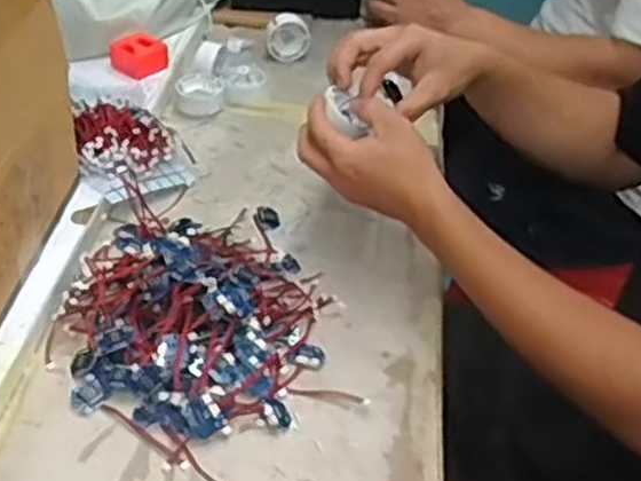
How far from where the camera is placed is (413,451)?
0.59m

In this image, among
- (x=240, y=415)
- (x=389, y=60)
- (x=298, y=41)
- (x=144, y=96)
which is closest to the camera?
(x=240, y=415)

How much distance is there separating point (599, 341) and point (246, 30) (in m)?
0.68

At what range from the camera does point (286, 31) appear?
3.443ft

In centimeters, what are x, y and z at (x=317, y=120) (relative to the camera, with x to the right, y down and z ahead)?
(-0.4, -9.9, 70.4)

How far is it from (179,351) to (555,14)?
807mm

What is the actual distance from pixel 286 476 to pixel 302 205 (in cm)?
31.6

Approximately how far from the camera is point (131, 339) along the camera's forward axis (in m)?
0.62

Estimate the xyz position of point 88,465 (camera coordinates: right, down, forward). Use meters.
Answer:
(-0.158, 0.153, 0.555)

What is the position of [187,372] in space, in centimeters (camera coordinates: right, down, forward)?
(-9.9, 9.7, 61.0)

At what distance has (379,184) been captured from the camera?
0.67 meters

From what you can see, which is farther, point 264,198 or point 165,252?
point 264,198

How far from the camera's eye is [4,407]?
23.12 inches

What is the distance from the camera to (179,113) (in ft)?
3.06

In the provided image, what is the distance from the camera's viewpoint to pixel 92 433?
0.57 meters

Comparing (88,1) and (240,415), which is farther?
(88,1)

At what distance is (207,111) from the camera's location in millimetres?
941

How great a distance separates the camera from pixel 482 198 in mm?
1172

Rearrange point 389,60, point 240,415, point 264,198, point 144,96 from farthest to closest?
point 144,96 > point 264,198 > point 389,60 > point 240,415

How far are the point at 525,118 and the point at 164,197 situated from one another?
351mm

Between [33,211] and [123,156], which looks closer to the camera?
[33,211]

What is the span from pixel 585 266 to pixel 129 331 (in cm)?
72.2

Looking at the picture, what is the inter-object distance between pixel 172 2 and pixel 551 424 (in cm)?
64.0
